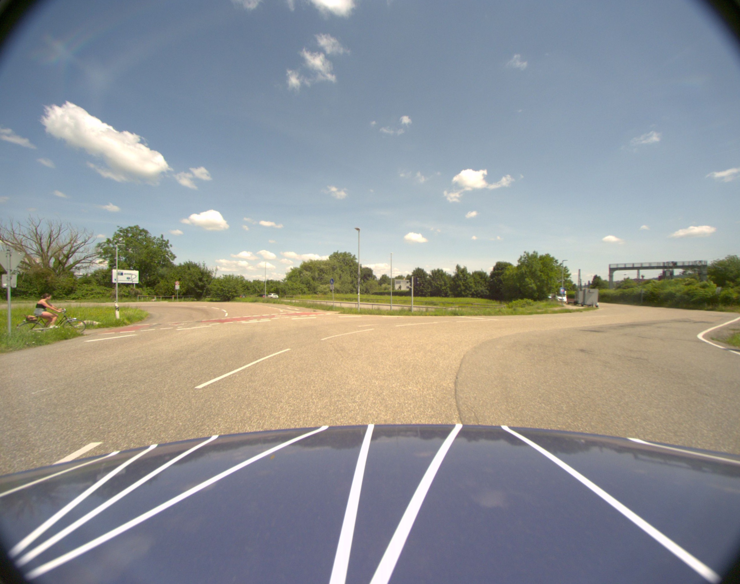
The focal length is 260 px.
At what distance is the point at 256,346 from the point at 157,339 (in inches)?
199

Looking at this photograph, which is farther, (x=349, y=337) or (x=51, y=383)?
(x=349, y=337)

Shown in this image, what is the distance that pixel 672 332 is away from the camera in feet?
38.1

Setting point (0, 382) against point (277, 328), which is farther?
point (277, 328)

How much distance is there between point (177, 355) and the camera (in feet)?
24.0

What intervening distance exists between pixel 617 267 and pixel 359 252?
251 ft

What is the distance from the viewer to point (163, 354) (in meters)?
7.60

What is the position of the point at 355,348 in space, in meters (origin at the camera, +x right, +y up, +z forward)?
(-0.47, -1.59, 7.76)

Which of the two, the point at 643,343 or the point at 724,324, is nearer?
the point at 643,343

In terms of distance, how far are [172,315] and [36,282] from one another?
50741 millimetres

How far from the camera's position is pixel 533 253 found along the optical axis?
46730 millimetres

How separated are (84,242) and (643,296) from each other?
337 ft

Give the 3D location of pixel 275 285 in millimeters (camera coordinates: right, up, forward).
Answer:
(-27489, 2600, 74128)

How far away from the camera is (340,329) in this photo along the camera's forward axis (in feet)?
38.3

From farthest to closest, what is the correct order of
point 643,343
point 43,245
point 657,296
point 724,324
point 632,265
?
point 632,265
point 43,245
point 657,296
point 724,324
point 643,343

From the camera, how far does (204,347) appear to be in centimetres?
836

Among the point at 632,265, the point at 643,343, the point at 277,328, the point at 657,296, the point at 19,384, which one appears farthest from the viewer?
the point at 632,265

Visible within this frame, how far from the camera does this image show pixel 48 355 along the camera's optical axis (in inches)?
310

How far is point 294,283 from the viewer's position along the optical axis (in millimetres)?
79728

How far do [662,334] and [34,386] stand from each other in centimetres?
2001

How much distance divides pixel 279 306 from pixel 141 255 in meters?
41.6

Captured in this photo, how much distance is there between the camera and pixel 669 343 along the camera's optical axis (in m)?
8.82

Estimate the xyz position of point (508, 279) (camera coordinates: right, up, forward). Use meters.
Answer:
(28.84, 3.28, 54.87)
